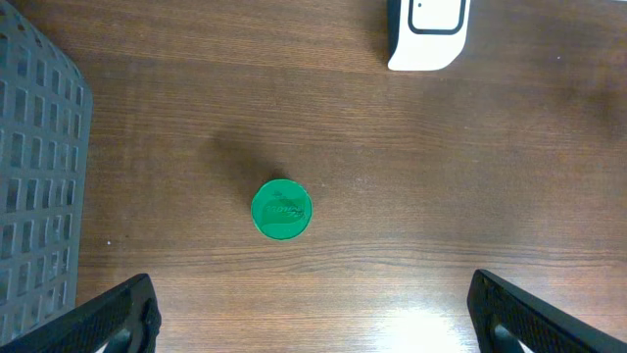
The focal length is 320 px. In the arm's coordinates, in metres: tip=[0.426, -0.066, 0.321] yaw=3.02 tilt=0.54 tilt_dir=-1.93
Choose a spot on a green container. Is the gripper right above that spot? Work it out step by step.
Green container: pixel (281, 209)
Spot straight below the gripper: (281, 223)
Gap right in the picture ≈ 0.000 m
Gap up in the picture ≈ 0.016 m
Picture right, in the arm's axes = (cos(yaw), sin(yaw)) = (cos(3.02), sin(3.02)) = (-0.993, 0.121)
Picture up, in the arm's axes = (-sin(yaw), cos(yaw)) = (-0.121, -0.993)
Move = gap right × picture right + gap up × picture up = 0.000 × (-0.993, 0.121) + 0.016 × (-0.121, -0.993) = (-0.002, -0.016) m
Target = tip + move = (0.426, -0.066) + (-0.002, -0.016) = (0.424, -0.082) m
Length of the move = √((-0.002)² + (-0.016)²) = 0.016 m
Lined up (within 0.02 m)? 0.016 < 0.02, so yes
